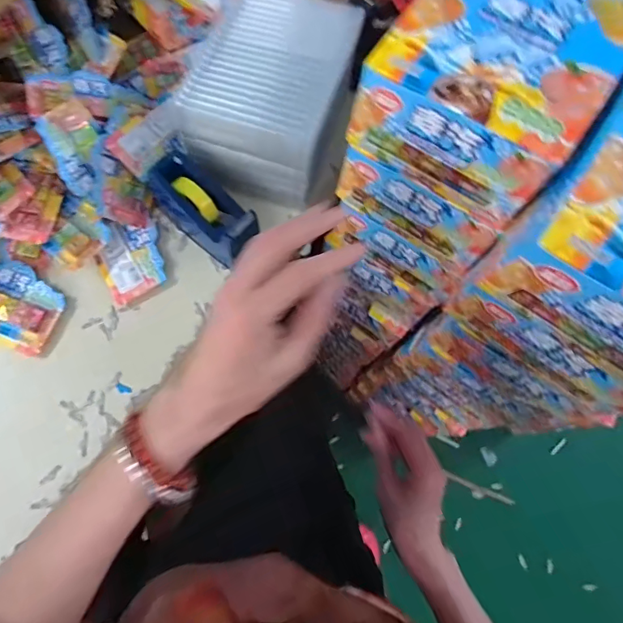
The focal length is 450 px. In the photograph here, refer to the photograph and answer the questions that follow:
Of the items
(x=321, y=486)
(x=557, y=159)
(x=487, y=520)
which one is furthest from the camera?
(x=487, y=520)

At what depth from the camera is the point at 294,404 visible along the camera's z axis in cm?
67.1

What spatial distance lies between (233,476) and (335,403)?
0.555 m

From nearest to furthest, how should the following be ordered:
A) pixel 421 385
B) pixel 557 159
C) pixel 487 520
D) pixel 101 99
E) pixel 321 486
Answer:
pixel 557 159 → pixel 101 99 → pixel 321 486 → pixel 421 385 → pixel 487 520

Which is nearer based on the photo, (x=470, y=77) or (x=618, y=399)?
(x=470, y=77)

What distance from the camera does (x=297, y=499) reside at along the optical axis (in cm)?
65.2

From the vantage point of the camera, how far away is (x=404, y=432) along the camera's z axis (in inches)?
19.00

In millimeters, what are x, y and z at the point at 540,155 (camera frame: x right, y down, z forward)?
(151, -107, 315)

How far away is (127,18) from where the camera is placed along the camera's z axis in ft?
1.742

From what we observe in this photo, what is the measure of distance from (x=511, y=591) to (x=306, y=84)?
42.53 inches

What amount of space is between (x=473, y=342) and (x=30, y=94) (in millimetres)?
539

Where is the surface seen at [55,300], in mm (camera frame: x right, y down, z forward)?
(-292, -13, 481)

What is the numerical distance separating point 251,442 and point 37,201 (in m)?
0.415

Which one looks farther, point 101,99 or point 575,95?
point 101,99

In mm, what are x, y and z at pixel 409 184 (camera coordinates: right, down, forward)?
(86, -116, 408)

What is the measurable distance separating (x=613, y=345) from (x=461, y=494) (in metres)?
0.842

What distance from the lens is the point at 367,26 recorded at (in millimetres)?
480

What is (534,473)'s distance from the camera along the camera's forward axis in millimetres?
1208

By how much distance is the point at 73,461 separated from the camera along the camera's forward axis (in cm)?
45.4

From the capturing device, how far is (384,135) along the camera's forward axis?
374 mm

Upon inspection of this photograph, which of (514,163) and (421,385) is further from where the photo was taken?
(421,385)

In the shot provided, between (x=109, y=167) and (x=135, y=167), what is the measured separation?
0.099 ft

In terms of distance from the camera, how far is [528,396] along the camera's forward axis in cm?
50.5
